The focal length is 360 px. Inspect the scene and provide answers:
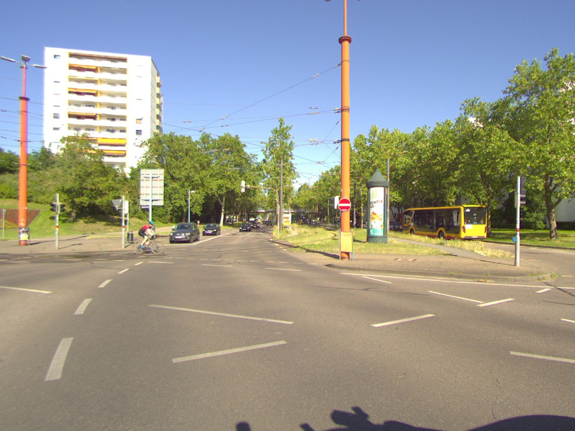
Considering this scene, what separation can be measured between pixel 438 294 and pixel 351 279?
2.74 m

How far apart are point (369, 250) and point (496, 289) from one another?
10.4 meters

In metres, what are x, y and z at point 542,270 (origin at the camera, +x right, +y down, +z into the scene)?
(8.28, 1.73, 11.37)

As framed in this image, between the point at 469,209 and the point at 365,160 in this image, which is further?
the point at 365,160

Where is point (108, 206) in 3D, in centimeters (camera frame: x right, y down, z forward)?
(-2482, -126, 5172)

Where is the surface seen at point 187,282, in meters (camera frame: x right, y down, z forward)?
(-2.52, 1.63, 9.33)

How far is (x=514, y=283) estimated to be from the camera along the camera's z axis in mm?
9861

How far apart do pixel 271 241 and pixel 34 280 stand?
19.7 m

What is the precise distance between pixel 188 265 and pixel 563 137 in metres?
30.8

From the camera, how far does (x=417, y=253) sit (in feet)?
58.4

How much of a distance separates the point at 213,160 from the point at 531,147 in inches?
2387

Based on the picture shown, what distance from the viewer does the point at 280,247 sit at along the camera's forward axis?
2222cm

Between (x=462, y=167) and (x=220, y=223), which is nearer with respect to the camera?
(x=462, y=167)

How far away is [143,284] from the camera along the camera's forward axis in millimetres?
9014

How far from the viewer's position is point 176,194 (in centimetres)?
7133

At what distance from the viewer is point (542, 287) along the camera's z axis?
9.29 m

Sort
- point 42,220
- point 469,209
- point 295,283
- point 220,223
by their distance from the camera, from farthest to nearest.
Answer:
point 220,223
point 42,220
point 469,209
point 295,283

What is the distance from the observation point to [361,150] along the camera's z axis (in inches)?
2094

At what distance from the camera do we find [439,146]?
37431mm

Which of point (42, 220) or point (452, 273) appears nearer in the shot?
point (452, 273)

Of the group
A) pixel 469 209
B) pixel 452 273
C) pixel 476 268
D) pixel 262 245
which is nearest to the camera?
pixel 452 273

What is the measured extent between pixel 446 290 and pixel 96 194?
4960 cm

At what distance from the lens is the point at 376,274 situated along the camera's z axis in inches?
450
